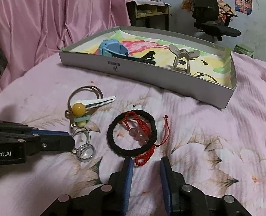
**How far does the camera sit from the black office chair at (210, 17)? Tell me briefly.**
Depth: 127.5 centimeters.

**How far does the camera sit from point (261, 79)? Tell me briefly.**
Depth: 21.9 centimeters.

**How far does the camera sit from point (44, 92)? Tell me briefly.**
Depth: 20.5 centimeters.

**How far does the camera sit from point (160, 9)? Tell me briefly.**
Depth: 136.7 centimeters.

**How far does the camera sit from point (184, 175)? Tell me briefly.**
Depth: 9.7 centimeters.

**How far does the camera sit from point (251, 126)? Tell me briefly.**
Depth: 13.2 centimeters.

